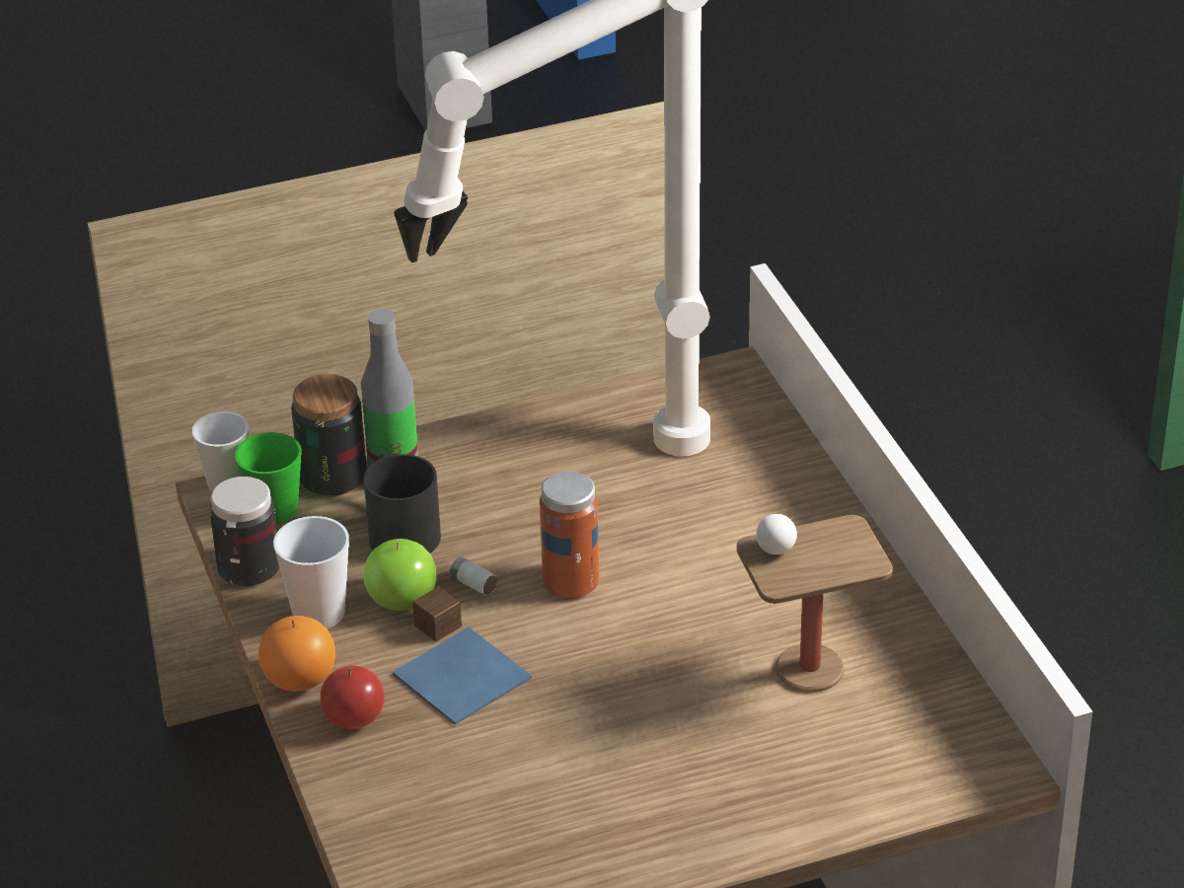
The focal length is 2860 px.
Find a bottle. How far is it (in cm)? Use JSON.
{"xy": [387, 393], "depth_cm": 328.0}
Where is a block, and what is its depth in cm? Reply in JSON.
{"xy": [437, 614], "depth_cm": 313.8}
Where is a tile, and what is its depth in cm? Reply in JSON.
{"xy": [462, 675], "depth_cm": 310.9}
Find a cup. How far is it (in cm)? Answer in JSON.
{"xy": [273, 469], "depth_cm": 334.1}
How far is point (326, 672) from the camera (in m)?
3.075
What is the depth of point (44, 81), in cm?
546.8
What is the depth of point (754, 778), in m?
2.982
